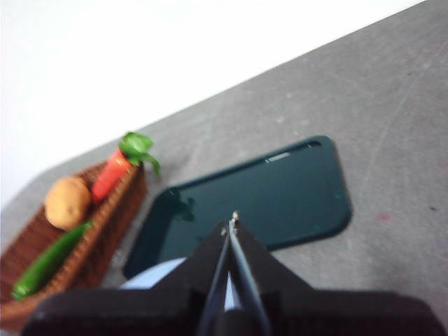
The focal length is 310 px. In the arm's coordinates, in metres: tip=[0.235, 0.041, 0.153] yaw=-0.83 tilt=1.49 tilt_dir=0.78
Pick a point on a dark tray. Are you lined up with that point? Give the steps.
Dark tray: at (280, 192)
Going straight down, the gripper lands: below the picture
Offset right in the picture ≈ 0.008 m
Offset up in the picture ≈ 0.209 m
Picture right, in the arm's axes = (cos(yaw), sin(yaw)) = (cos(-0.83), sin(-0.83)) = (0.675, -0.738)
Picture up, in the arm's axes = (-sin(yaw), cos(yaw)) = (0.738, 0.675)
Move = offset right × picture right + offset up × picture up = 0.008 × (0.675, -0.738) + 0.209 × (0.738, 0.675) = (0.160, 0.135) m
Target = tip + move = (0.235, 0.041) + (0.160, 0.135) = (0.395, 0.176) m
Length of the move = √(0.160² + 0.135²) = 0.209 m
Lined up (within 0.02 m)? 0.209 ≥ 0.02, so no
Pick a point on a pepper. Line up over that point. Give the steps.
Pepper: at (49, 260)
Going straight down, the gripper lands: below the picture
Offset right in the picture ≈ -0.305 m
Offset up in the picture ≈ 0.223 m
Picture right, in the arm's axes = (cos(yaw), sin(yaw)) = (cos(-0.83), sin(-0.83)) = (0.675, -0.738)
Picture up, in the arm's axes = (-sin(yaw), cos(yaw)) = (0.738, 0.675)
Move = offset right × picture right + offset up × picture up = -0.305 × (0.675, -0.738) + 0.223 × (0.738, 0.675) = (-0.041, 0.376) m
Target = tip + move = (0.235, 0.041) + (-0.041, 0.376) = (0.194, 0.417) m
Length of the move = √((-0.041)² + 0.376²) = 0.378 m
Lined up to begin with (within 0.02 m)? 0.378 ≥ 0.02, so no
